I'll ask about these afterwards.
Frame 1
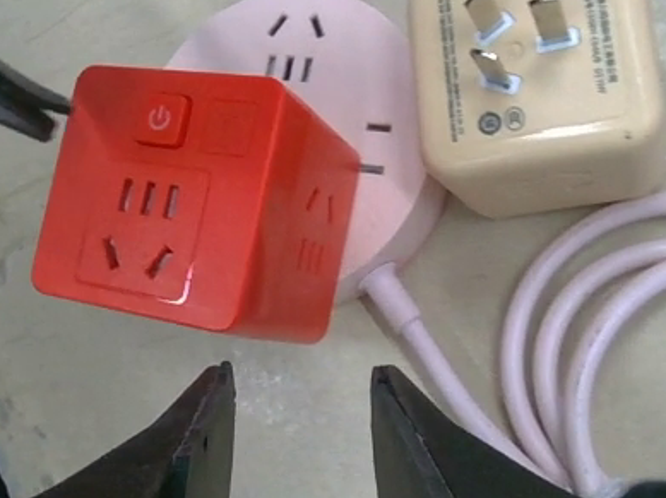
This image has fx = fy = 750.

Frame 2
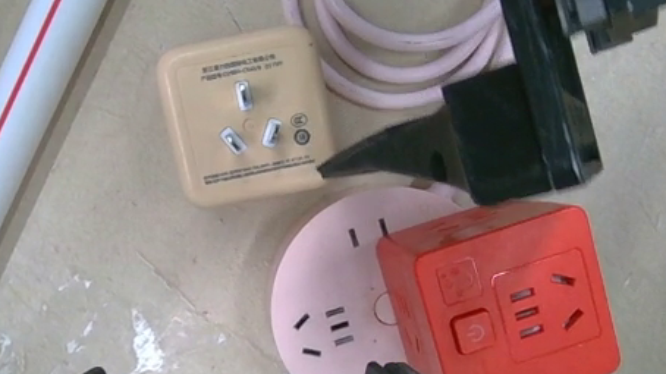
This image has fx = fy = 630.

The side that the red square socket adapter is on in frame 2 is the right.
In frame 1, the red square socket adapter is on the left.
